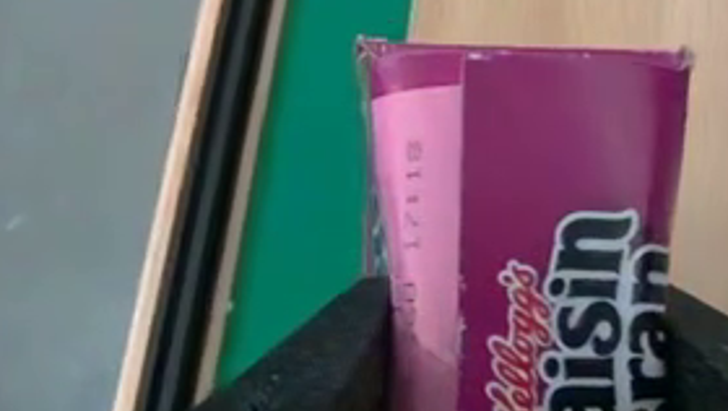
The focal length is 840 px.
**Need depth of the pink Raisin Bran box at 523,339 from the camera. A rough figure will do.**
8cm

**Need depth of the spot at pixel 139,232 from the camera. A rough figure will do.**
141cm

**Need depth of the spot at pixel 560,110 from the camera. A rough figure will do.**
8cm

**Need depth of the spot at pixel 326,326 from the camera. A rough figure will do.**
9cm

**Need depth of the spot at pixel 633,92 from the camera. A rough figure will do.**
8cm

